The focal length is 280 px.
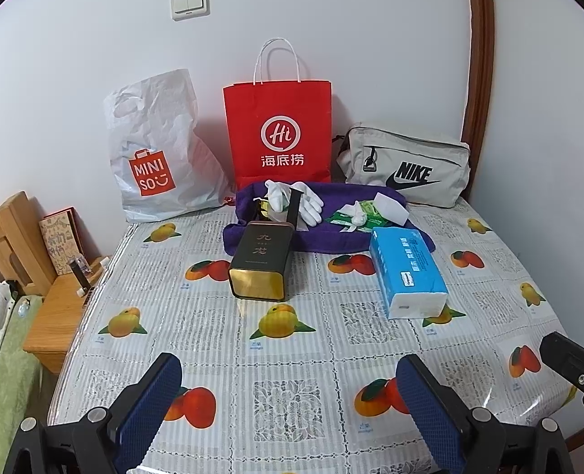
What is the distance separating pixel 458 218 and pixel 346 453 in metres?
0.603

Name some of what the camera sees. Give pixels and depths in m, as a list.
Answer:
- red paper bag (277, 137): 0.590 m
- white sponge (390, 207): 0.505 m
- Nike pouch (406, 169): 0.614 m
- dark tin box (259, 262): 0.381 m
- blue tissue pack (408, 271): 0.367 m
- black strap (292, 207): 0.543 m

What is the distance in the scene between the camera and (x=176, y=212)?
0.587 metres

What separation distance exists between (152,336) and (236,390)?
155 mm

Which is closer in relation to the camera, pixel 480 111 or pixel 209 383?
pixel 209 383

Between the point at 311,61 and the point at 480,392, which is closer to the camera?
the point at 480,392

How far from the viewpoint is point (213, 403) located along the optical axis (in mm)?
270

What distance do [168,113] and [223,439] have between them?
1.765 ft

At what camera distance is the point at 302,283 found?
0.433 meters

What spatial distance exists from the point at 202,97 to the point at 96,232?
549 millimetres

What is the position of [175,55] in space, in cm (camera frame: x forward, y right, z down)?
(54.3, -28.1, -46.8)

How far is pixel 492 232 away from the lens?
0.567 meters

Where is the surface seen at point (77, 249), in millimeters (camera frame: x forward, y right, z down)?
(705, -691, 10)

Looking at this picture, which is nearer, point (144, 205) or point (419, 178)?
point (144, 205)

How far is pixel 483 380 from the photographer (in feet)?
0.887

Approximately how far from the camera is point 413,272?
14.37 inches

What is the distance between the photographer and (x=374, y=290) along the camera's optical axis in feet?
1.379

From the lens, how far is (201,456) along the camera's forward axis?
216mm
